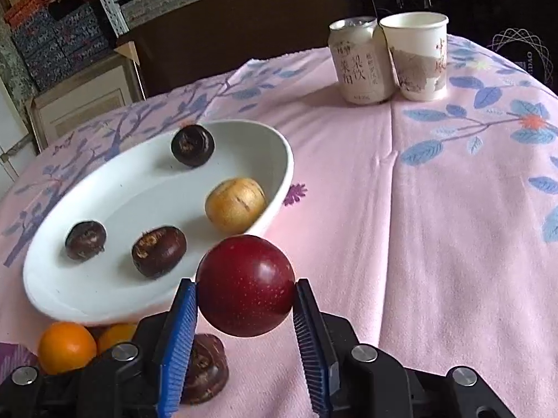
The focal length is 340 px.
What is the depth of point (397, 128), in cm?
29.0
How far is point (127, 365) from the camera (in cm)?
6.9
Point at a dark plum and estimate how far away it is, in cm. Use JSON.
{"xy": [245, 286], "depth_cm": 11.6}
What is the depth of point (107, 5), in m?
1.084
